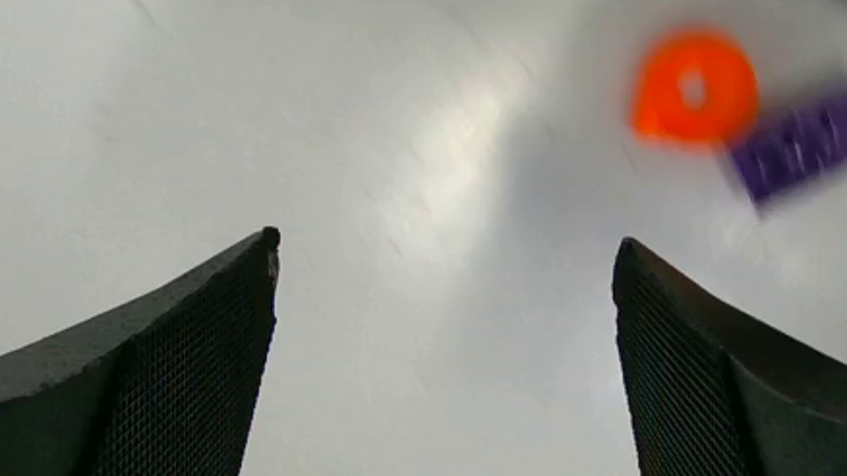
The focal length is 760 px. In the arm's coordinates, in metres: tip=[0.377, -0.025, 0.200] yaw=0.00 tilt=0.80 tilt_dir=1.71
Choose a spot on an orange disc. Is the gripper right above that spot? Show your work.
Orange disc: at (697, 88)
Going straight down, the gripper lands at: (524, 162)
Offset right in the image: about 0.071 m
Offset up in the image: about 0.034 m
Image right, in the arm's axes = (cos(yaw), sin(yaw)) = (cos(0.00), sin(0.00)) = (1.000, 0.000)
Image up, in the arm's axes = (-sin(yaw), cos(yaw)) = (0.000, 1.000)
Move = offset right * image right + offset up * image up = 0.071 * (1.000, 0.000) + 0.034 * (0.000, 1.000) = (0.071, 0.034) m
New position = tip + move = (0.377, -0.025) + (0.071, 0.034) = (0.448, 0.009) m
Distance to move = sqrt(0.071^2 + 0.034^2) = 0.079 m
Lined up (within 0.02 m)? 0.079 >= 0.02, so no
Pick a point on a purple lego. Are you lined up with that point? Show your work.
Purple lego: at (799, 146)
Going straight down, the gripper lands at: (524, 162)
Offset right in the image: about 0.111 m
Offset up in the image: about 0.011 m
Image right, in the arm's axes = (cos(yaw), sin(yaw)) = (cos(0.00), sin(0.00)) = (1.000, 0.000)
Image up, in the arm's axes = (-sin(yaw), cos(yaw)) = (0.000, 1.000)
Move = offset right * image right + offset up * image up = 0.111 * (1.000, 0.000) + 0.011 * (0.000, 1.000) = (0.111, 0.011) m
New position = tip + move = (0.377, -0.025) + (0.111, 0.011) = (0.488, -0.014) m
Distance to move = sqrt(0.111^2 + 0.011^2) = 0.112 m
Lined up (within 0.02 m)? 0.112 >= 0.02, so no
